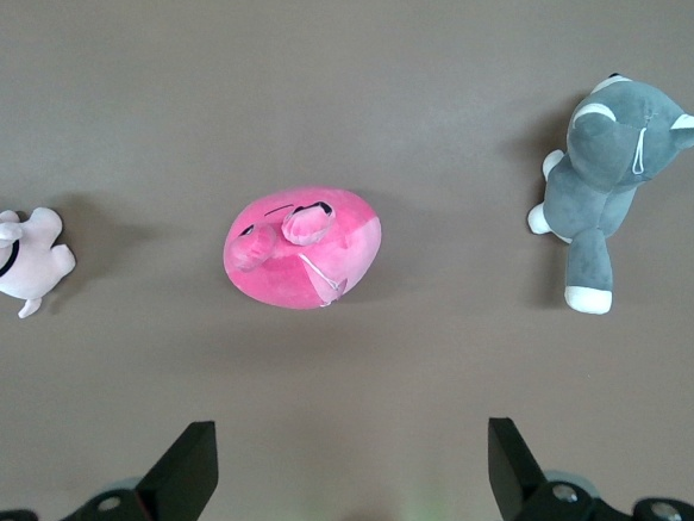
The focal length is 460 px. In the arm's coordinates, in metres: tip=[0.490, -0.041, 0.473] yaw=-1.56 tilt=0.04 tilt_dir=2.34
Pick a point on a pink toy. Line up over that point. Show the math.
Pink toy: at (306, 264)
Where the gripper would land: (381, 253)
Offset right in the image: about -0.078 m
Offset up in the image: about 0.009 m (measured parallel to the ground, though from here the point appears below the landing spot)
Image right, in the arm's axes = (cos(yaw), sin(yaw)) = (cos(-1.56), sin(-1.56)) = (0.011, -1.000)
Image up, in the arm's axes = (-sin(yaw), cos(yaw)) = (1.000, 0.011)
Move = offset right * image right + offset up * image up = -0.078 * (0.011, -1.000) + 0.009 * (1.000, 0.011) = (0.008, 0.078) m
Target = tip + move = (0.490, -0.041) + (0.008, 0.078) = (0.498, 0.037) m
Length of the move = sqrt(0.008^2 + 0.078^2) = 0.078 m
Already lined up (within 0.02 m)? 0.078 >= 0.02, so no
